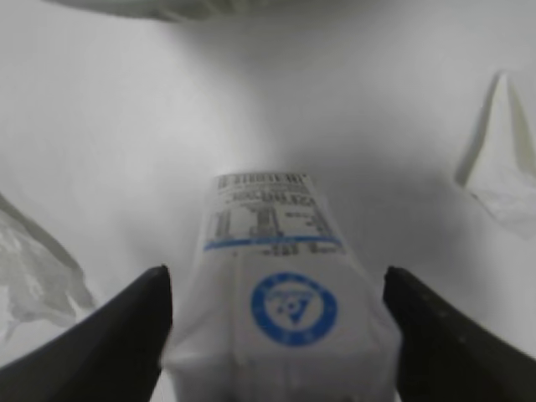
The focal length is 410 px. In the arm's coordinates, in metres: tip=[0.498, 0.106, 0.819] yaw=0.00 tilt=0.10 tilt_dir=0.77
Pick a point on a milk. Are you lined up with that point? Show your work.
Milk: at (280, 285)
Spot straight below the gripper: (266, 226)
Gap right in the picture: about -0.003 m
Gap up in the picture: about 0.027 m (measured in the arm's xy plane; from this camera angle, the point appears below the landing spot)
Picture right, in the arm's axes = (cos(yaw), sin(yaw)) = (cos(0.00), sin(0.00)) = (1.000, 0.000)
Picture up, in the arm's axes = (-sin(yaw), cos(yaw)) = (0.000, 1.000)
Move = gap right * picture right + gap up * picture up = -0.003 * (1.000, 0.000) + 0.027 * (0.000, 1.000) = (-0.003, 0.027) m
New position = tip + move = (0.498, 0.106) + (-0.003, 0.027) = (0.495, 0.133) m
Length of the move = sqrt((-0.003)^2 + 0.027^2) = 0.027 m
Lined up (within 0.02 m)? 0.027 >= 0.02, so no
